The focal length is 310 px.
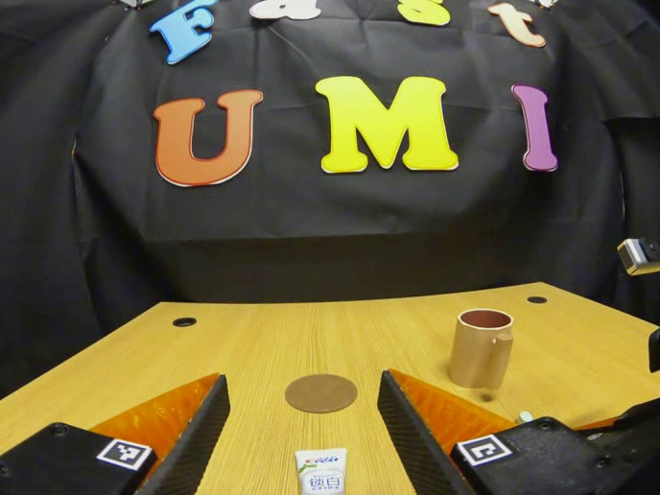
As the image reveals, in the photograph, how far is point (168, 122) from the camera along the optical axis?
2.051 feet

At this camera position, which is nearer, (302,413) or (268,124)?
(302,413)

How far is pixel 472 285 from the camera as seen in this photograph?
29.37 inches

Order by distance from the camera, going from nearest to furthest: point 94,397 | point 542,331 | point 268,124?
point 94,397, point 542,331, point 268,124

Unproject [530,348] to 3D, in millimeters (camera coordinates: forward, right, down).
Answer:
(396, 329, 182)

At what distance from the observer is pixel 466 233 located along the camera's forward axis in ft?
2.337

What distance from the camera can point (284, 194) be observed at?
0.673m

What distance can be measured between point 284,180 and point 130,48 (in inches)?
26.74

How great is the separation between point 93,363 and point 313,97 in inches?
29.98

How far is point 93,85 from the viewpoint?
1.809 ft

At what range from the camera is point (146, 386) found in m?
0.308

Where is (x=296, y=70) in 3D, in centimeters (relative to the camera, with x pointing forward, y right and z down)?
(64.5, -7.2, -50.2)

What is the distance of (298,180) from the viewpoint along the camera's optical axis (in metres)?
0.674

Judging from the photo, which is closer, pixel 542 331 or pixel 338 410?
pixel 338 410

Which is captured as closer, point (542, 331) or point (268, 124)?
point (542, 331)

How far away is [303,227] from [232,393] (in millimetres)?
444

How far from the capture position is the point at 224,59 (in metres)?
0.630

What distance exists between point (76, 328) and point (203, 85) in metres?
0.794

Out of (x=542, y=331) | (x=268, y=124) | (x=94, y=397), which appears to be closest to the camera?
(x=94, y=397)

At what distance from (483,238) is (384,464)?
67.3 centimetres

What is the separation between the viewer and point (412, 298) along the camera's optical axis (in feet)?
2.288

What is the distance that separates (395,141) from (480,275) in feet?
1.458

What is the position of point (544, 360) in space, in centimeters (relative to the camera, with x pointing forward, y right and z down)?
(35.4, 33.3, 19.0)
